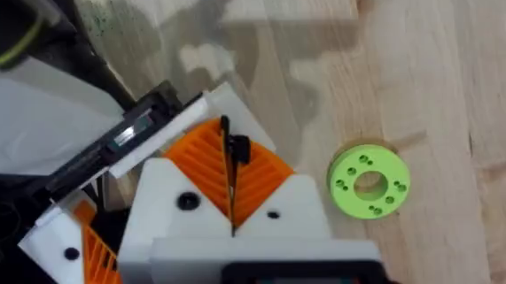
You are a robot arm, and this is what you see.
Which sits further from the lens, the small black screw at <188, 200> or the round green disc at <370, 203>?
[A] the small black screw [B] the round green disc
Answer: [B] the round green disc
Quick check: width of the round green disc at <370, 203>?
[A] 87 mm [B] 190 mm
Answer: [A] 87 mm
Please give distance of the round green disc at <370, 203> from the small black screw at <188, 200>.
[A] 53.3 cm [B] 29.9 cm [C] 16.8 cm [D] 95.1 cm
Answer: [B] 29.9 cm
